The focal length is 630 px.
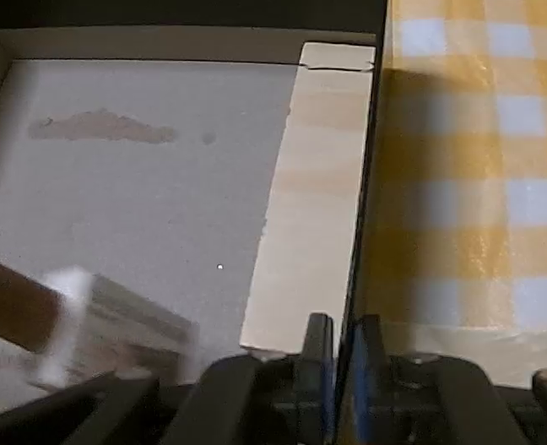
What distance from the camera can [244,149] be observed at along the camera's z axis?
25.5 centimetres

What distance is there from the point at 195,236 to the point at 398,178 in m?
0.082

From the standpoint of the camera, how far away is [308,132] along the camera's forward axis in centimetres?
23.4

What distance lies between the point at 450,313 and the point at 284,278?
0.060 m

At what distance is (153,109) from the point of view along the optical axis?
271 millimetres

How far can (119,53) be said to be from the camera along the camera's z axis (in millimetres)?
280

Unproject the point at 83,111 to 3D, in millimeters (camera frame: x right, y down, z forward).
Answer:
(-88, -49, 278)

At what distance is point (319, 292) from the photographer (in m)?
0.210

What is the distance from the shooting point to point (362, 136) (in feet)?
0.752

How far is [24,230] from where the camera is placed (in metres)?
0.261

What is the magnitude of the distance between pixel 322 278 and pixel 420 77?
0.102m

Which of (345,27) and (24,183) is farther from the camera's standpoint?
(24,183)

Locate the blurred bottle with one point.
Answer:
[113,330]

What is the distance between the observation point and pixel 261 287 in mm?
215

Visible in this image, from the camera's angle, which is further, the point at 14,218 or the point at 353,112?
the point at 14,218

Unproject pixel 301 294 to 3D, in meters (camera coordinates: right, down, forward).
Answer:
(0.009, 0.024, 0.212)

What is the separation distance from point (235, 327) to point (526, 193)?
0.121 metres

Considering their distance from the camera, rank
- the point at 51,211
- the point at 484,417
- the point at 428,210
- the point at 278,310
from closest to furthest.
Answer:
1. the point at 484,417
2. the point at 278,310
3. the point at 428,210
4. the point at 51,211
